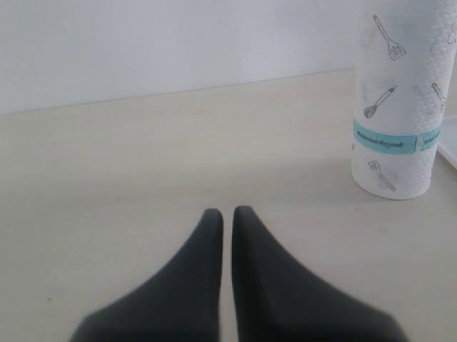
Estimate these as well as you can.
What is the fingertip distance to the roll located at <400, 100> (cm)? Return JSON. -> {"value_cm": 26}
